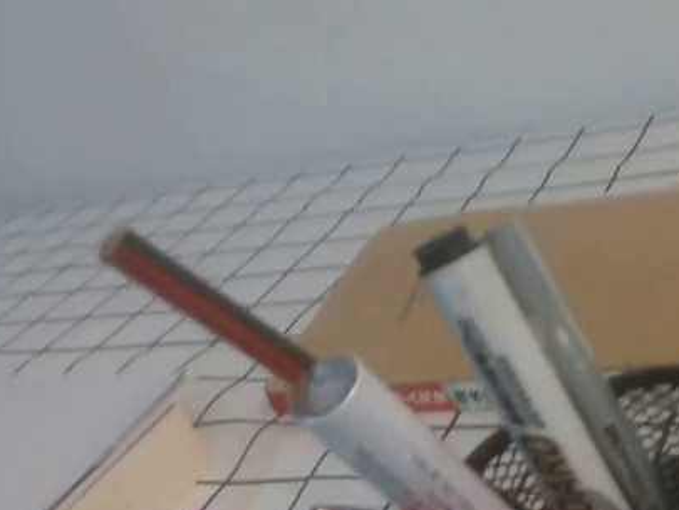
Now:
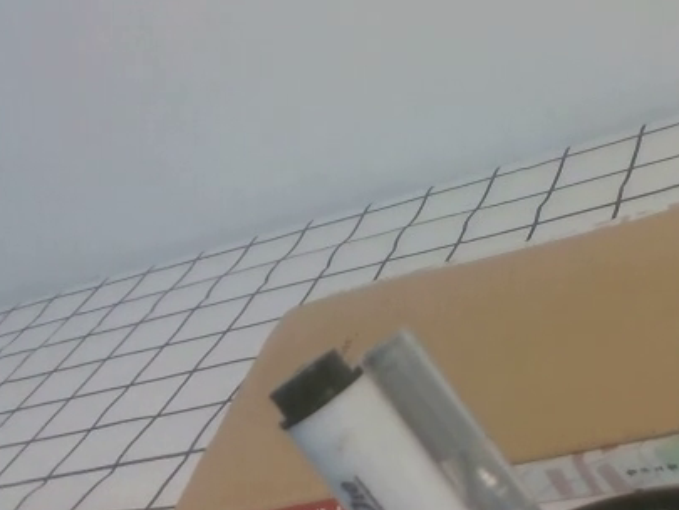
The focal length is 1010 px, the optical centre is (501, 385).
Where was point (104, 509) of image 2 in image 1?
[205, 374]
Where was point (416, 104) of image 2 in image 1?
[519, 56]
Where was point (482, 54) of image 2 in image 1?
[587, 16]
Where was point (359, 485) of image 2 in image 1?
[471, 323]
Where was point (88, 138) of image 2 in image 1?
[213, 49]
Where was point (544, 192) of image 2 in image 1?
[625, 152]
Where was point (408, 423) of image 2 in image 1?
[512, 283]
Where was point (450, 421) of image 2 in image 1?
[542, 288]
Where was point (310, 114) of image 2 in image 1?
[420, 53]
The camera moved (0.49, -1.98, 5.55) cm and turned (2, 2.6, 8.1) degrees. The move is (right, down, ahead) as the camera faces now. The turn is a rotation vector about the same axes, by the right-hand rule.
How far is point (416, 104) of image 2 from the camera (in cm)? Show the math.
In image 1: (519, 56)
Lens distortion: small
Without the rotation = (519, 56) rotated by (-2, -2.6, -8.1) degrees = (430, 98)
Shift in x = 430 - 416 = 14 px
Pixels from centre = 430 - 501 = -71 px
Depth = (focal length * move right - pixels from centre * move ahead) / shift = (1010 * 0.49 - (-71) * 5.55) / 14 = (494.9 - (-394.05)) / 14 = 888.95 / 14 = 63.5 cm
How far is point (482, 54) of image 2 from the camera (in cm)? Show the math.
In image 1: (587, 16)
Lens distortion: small
Without the rotation = (587, 16) rotated by (-2, -2.6, -8.1) degrees = (491, 51)
Shift in x = 491 - 482 = 9 px, too small to triangulate
Estimated depth ≈ 60.0 cm
